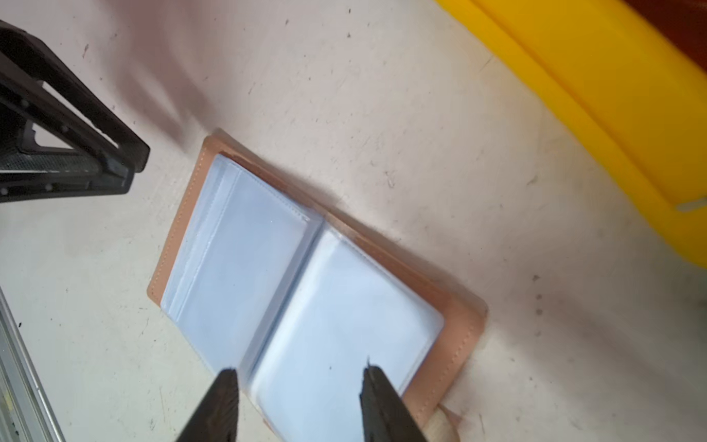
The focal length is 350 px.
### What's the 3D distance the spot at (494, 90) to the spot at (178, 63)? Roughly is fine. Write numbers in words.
Seventeen centimetres

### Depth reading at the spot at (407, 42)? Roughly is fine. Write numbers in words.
Fifteen centimetres

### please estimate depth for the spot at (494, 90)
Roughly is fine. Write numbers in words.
Fourteen centimetres

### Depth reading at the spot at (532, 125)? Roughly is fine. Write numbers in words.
Thirteen centimetres

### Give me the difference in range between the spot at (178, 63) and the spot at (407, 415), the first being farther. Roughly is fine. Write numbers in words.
Eleven centimetres

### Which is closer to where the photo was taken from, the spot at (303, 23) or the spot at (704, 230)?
The spot at (704, 230)

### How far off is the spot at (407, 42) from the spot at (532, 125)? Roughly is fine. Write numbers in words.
Six centimetres

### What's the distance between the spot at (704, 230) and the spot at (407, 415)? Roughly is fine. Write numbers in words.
Eight centimetres

